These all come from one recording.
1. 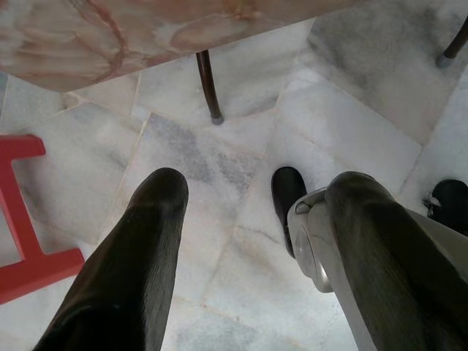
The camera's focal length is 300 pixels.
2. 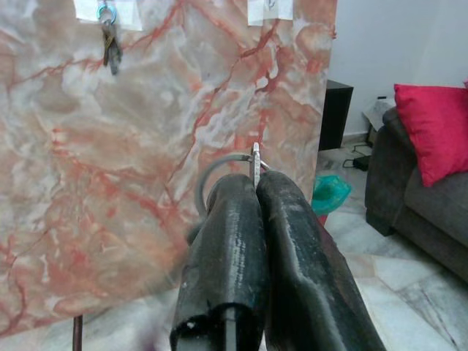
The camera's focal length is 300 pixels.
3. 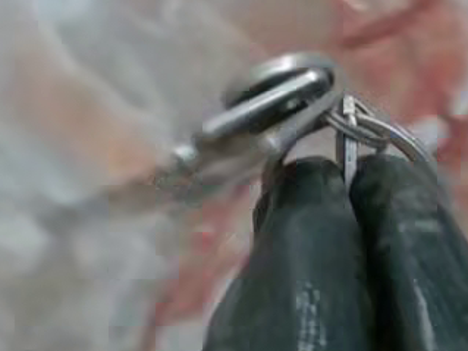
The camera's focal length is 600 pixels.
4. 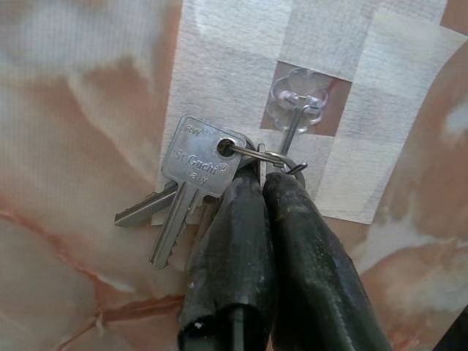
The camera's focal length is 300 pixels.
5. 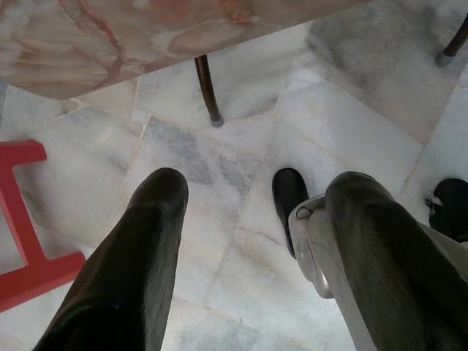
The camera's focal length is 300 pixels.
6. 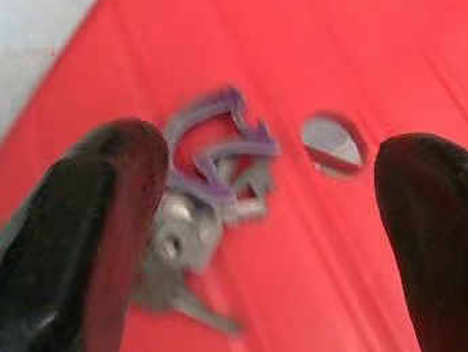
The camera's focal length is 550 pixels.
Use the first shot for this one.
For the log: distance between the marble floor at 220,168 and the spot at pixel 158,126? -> distance from the marble floor at 220,168 to the spot at pixel 158,126 is roughly 16.6 cm
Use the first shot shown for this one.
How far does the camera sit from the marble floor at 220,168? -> The photo places the marble floor at 220,168 at a depth of 64.1 cm.
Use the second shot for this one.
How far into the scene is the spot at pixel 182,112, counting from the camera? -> The distance between the lens and the spot at pixel 182,112 is 58.3 cm.
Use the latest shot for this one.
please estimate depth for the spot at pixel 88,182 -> The estimated depth of the spot at pixel 88,182 from the camera is 7.0 cm.
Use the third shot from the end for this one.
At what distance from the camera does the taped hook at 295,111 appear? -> In camera coordinates, the taped hook at 295,111 has a depth of 10.6 cm.
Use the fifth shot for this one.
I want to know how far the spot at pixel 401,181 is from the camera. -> The spot at pixel 401,181 is at a depth of 60.6 cm.
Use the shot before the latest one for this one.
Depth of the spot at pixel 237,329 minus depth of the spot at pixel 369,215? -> The depth gap between the spot at pixel 369,215 and the farther spot at pixel 237,329 is 58.1 cm.
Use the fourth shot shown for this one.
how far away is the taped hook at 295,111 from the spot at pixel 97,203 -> distance from the spot at pixel 97,203 to the taped hook at 295,111 is roughly 7.9 cm
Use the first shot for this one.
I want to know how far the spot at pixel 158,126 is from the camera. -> Seen from the camera, the spot at pixel 158,126 lies at a depth of 65.0 cm.
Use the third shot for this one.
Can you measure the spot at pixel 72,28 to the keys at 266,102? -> The spot at pixel 72,28 and the keys at 266,102 sit about 15.6 cm from each other.
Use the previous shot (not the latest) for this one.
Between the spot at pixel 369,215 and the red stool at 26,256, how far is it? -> The distance of the red stool at 26,256 from the spot at pixel 369,215 is about 66.7 cm.
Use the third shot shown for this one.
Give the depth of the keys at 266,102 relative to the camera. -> From the lens, the keys at 266,102 are about 11.2 cm away.
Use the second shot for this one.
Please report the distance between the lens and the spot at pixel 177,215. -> In camera coordinates, the spot at pixel 177,215 has a depth of 67.3 cm.
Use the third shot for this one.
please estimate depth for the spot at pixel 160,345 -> The camera is separated from the spot at pixel 160,345 by 32.4 cm.
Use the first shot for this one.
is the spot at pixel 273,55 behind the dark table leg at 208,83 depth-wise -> Yes
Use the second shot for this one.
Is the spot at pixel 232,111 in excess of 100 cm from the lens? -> No
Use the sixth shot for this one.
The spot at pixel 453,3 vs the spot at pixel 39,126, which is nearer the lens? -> Depth-wise, of the spot at pixel 453,3 and the spot at pixel 39,126, the nearer is the spot at pixel 39,126.
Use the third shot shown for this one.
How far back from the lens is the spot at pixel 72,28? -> The distance between the lens and the spot at pixel 72,28 is 24.3 cm.
